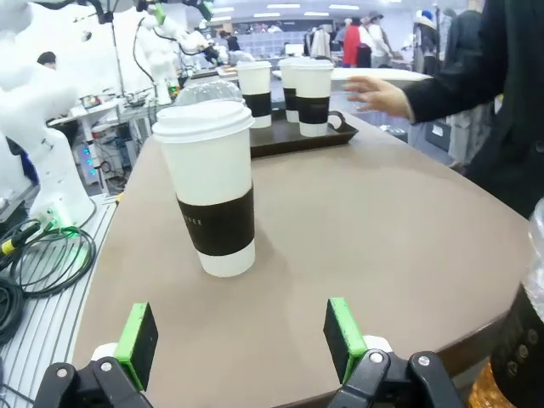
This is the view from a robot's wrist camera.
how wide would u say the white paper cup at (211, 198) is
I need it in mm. For the white paper cup at (211, 198), the width is 72 mm.
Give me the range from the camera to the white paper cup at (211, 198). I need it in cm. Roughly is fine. In camera coordinates, the white paper cup at (211, 198) has a depth of 26 cm.
